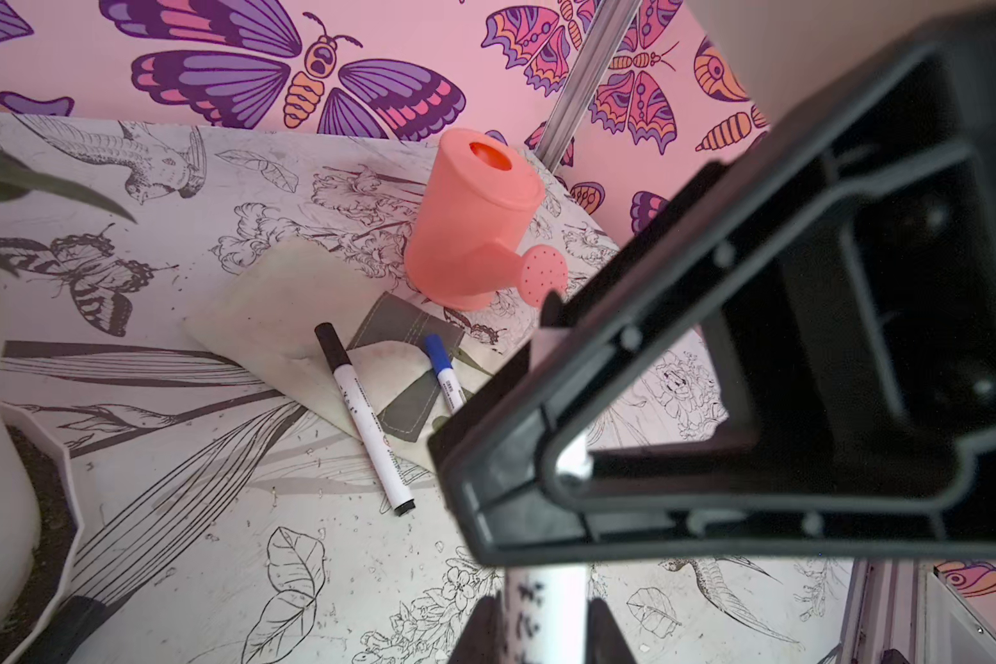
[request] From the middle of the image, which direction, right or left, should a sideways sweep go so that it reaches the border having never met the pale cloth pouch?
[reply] right
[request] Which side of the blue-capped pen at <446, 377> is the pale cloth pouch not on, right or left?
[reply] right
